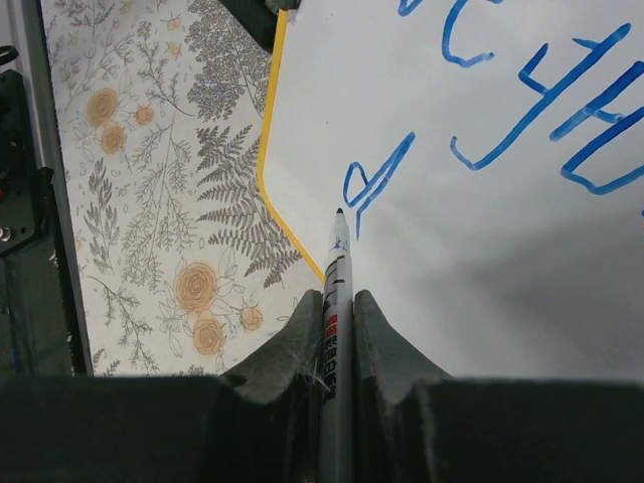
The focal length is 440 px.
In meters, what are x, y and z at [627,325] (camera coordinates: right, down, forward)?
(0.097, 0.027, 0.133)

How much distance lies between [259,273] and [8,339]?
0.257 m

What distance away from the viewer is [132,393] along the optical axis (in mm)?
33

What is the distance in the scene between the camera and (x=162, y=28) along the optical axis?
1.387ft

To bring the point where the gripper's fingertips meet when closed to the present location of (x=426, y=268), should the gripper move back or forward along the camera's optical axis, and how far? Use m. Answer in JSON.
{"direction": "forward", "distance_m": 0.054}

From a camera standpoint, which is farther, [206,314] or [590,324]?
[206,314]

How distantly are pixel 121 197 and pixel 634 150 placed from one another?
0.389 metres

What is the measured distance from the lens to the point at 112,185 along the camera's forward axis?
1.330 feet

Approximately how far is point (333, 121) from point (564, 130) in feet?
0.370

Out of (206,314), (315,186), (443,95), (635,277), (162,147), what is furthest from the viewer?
(162,147)

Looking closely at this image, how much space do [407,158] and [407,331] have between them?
0.317 ft

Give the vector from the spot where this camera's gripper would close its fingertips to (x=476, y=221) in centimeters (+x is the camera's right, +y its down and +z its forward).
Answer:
(5.4, -2.8, 1.8)

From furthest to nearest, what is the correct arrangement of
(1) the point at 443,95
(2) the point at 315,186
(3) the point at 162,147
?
(3) the point at 162,147 → (2) the point at 315,186 → (1) the point at 443,95

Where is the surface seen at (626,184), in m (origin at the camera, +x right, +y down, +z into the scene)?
(0.086, -0.016, 0.118)

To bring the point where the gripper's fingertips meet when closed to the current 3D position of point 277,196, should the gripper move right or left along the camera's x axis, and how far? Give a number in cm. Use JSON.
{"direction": "left", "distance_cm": 3.6}

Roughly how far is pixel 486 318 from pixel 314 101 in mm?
132

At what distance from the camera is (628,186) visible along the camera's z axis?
0.118 m

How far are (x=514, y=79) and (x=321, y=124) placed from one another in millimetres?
108

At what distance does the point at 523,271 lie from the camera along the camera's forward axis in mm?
157

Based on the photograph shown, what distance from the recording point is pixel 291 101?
0.772ft

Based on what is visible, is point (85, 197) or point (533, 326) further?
point (85, 197)

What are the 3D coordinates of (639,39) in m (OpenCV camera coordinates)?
(0.079, -0.050, 0.104)

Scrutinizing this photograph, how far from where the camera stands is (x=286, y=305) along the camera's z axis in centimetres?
32.2

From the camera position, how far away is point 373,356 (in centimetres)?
8.6

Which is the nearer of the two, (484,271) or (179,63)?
(484,271)

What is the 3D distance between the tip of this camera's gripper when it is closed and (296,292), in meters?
0.175

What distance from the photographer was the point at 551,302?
152 mm
